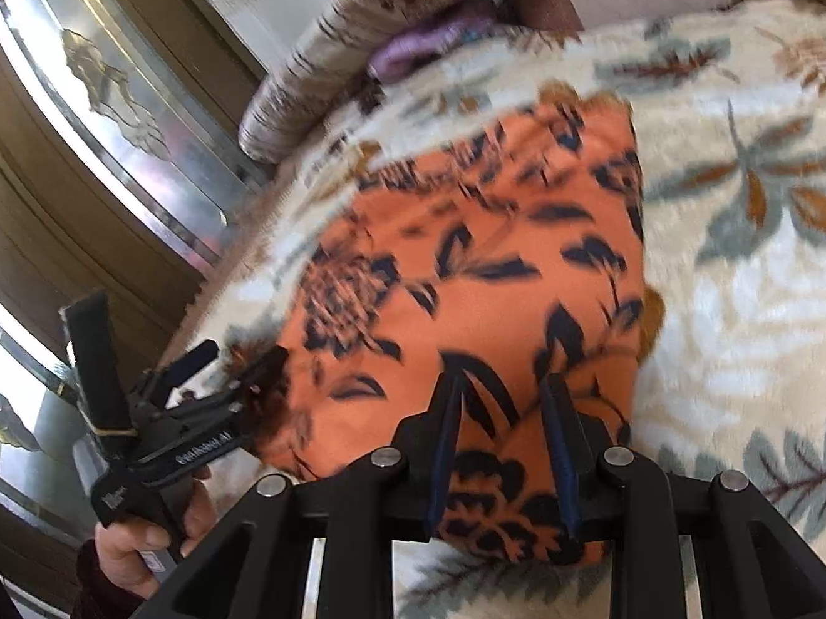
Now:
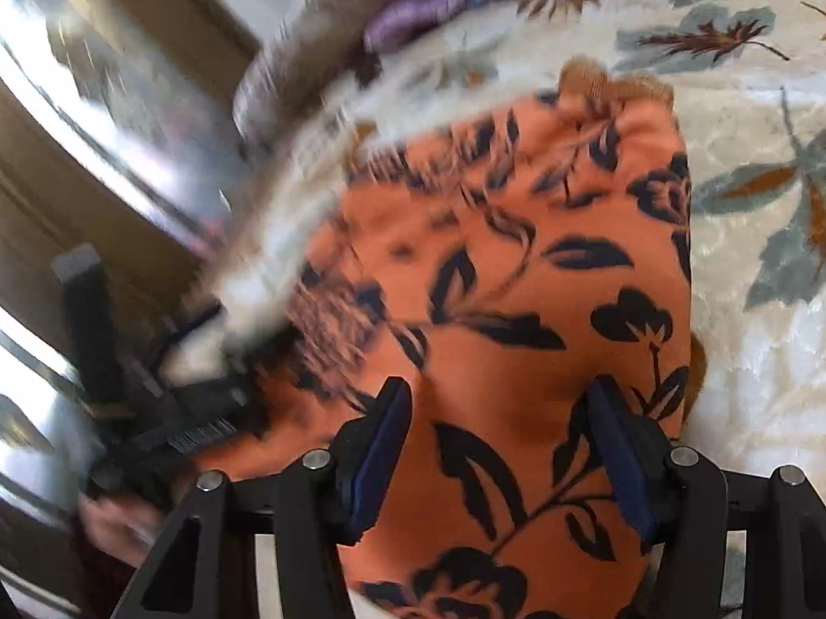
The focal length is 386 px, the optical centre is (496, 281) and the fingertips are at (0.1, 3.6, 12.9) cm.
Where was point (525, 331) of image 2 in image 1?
[512, 272]
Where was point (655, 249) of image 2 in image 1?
[612, 213]
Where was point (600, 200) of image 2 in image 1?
[569, 182]
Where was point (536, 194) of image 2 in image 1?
[520, 184]
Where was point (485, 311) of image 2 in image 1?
[480, 263]
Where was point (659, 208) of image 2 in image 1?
[615, 186]
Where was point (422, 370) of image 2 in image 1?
[432, 314]
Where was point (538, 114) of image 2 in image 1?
[520, 121]
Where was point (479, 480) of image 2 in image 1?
[477, 391]
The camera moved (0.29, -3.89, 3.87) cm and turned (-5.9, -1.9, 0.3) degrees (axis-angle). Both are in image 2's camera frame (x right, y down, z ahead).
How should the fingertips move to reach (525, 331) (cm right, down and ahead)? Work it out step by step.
Same point in image 1: (512, 272)
Lens distortion: small
Without the rotation = (512, 272) rotated by (5.9, 1.9, -0.3) degrees = (525, 232)
Shift in y = 232 − 331 = -99 px
Pixels from centre = 232 − 281 = -49 px
Depth = (focal length × move down − pixels from centre × move ahead) / shift = (386 × (-3.89) − (-49) × 3.87) / (-99) = (-1501.54 − (-189.63)) / (-99) = -1311.91 / (-99) = 13.3 cm
Right of the camera = (x − centre x) × depth / focal length = (525 − 496) × 13.3 / 386 = 1.0 cm
Down from the camera = (y − centre y) × depth / focal length = (331 − 281) × 13.3 / 386 = 1.7 cm
Offset = (right, down, depth) − fingertips = (1.0, 1.7, 13.3) − (0.1, 3.6, 12.9) = (0.9, -1.9, 0.4) cm
Between the fingers? maybe
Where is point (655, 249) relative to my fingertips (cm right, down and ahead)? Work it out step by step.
Same point in image 1: (612, 213)
Lens distortion: small
Without the rotation = (612, 213) rotated by (5.9, 1.9, -0.3) degrees = (629, 169)
Shift in y = 169 − 249 = -80 px
Pixels from centre = 169 − 281 = -112 px
Depth = (focal length × move down − pixels from centre × move ahead) / shift = (386 × (-3.89) − (-112) × 3.87) / (-80) = (-1501.54 − (-433.44)) / (-80) = -1068.1 / (-80) = 13.4 cm
Right of the camera ≈ 5.9 cm
Down from the camera ≈ -1.2 cm
Offset = (right, down, depth) − fingertips = (5.9, -1.2, 13.4) − (0.1, 3.6, 12.9) = (5.8, -4.8, 0.5) cm
Between the fingers? no
